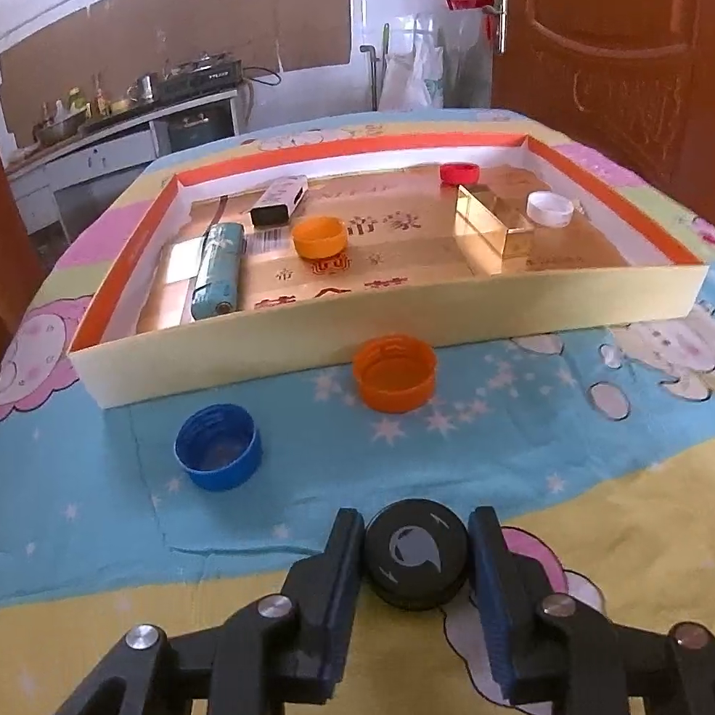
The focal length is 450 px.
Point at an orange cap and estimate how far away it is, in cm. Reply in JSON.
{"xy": [395, 373], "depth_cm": 16.9}
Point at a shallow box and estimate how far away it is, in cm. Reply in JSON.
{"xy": [253, 345], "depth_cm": 16.0}
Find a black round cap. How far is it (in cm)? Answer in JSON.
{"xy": [417, 564], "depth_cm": 10.6}
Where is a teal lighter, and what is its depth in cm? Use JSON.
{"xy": [218, 271], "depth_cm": 20.5}
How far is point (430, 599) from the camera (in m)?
0.104
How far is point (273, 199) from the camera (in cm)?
25.9
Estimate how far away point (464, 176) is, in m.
0.299
